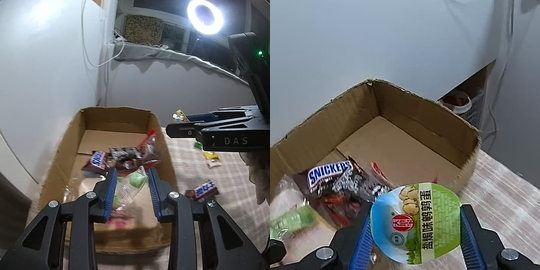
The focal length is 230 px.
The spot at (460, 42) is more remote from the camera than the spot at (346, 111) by 198 millimetres.
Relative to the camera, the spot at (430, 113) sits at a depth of 248 millimetres.
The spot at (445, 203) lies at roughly 104 millimetres from the camera.
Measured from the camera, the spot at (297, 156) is 255 millimetres away.
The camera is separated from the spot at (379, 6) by 305 millimetres.
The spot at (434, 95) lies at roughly 521 millimetres from the camera.
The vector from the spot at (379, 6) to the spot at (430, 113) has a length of 188 millimetres.
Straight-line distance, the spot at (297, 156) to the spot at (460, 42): 405 millimetres.
